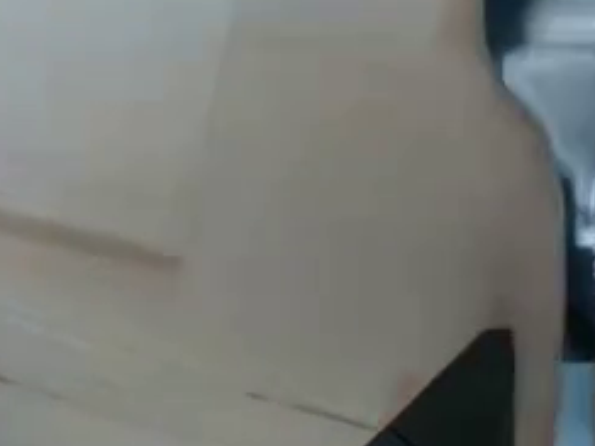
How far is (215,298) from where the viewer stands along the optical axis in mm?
118

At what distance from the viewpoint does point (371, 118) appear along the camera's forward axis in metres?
0.109

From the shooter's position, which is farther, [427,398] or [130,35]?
[130,35]

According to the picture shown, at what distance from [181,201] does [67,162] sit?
0.016 metres

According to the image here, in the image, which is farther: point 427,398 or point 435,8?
point 435,8

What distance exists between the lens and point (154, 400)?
0.122 meters

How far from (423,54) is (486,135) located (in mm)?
14

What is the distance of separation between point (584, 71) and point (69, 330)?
80 millimetres

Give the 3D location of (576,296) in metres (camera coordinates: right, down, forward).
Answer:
(0.039, 0.010, 0.105)

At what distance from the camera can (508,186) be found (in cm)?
10.7

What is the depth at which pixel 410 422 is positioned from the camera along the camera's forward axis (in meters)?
0.074

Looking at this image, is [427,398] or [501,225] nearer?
[427,398]

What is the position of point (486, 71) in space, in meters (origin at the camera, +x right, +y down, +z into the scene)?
(0.025, -0.020, 0.104)

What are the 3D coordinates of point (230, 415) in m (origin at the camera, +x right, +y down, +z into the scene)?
(-0.009, 0.028, 0.121)

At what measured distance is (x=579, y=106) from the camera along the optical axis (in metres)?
0.099

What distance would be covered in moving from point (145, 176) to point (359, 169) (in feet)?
0.096

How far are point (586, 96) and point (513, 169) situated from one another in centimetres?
1.4

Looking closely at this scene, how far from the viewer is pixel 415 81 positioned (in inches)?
4.20

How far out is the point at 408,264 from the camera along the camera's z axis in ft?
0.368

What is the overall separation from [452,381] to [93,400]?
60 mm

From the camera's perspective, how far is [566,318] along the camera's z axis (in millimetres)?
106
